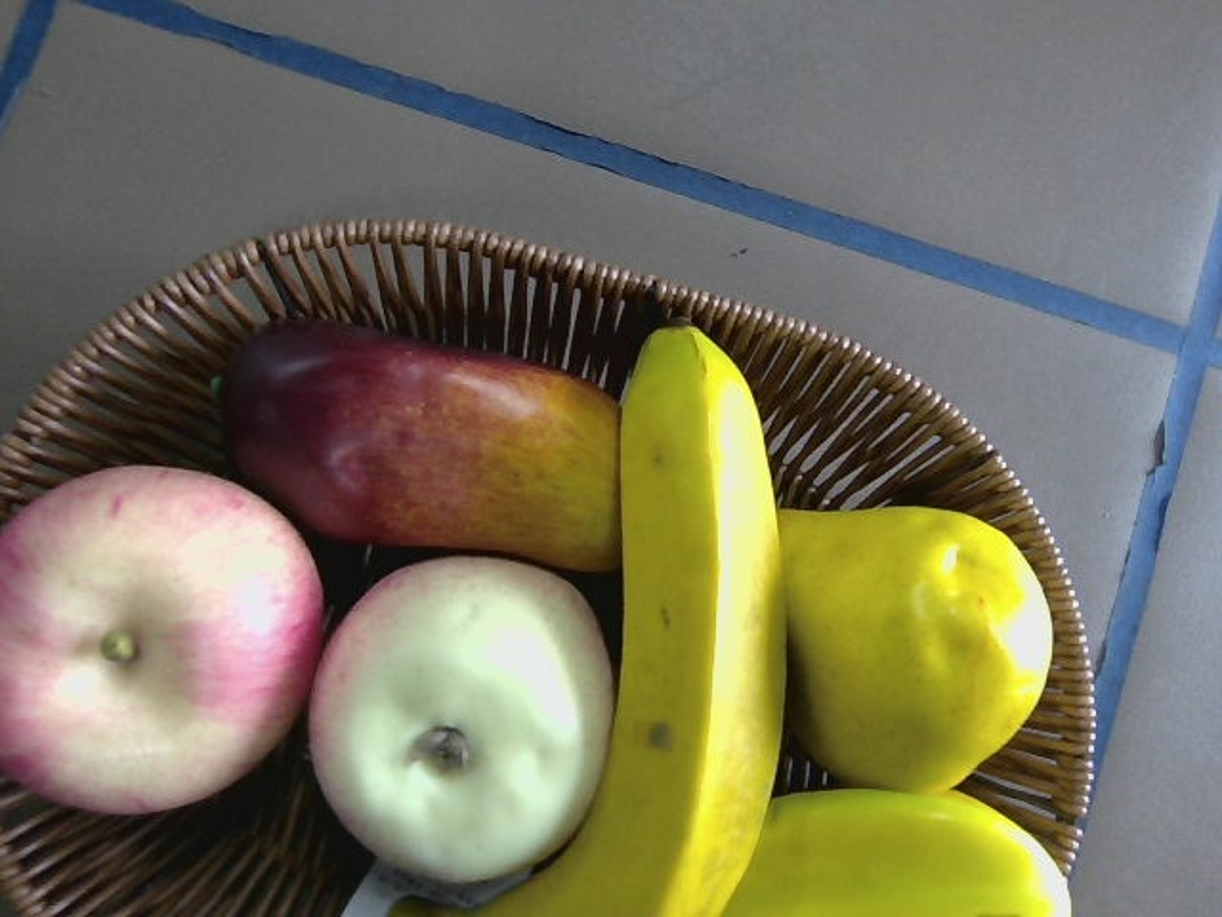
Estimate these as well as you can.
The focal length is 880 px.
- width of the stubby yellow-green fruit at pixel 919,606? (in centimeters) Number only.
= 6.2
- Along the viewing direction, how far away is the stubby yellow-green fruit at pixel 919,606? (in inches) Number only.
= 8.0
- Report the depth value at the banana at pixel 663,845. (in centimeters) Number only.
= 19.0
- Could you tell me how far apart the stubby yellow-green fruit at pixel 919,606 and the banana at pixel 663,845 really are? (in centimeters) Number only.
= 7.8
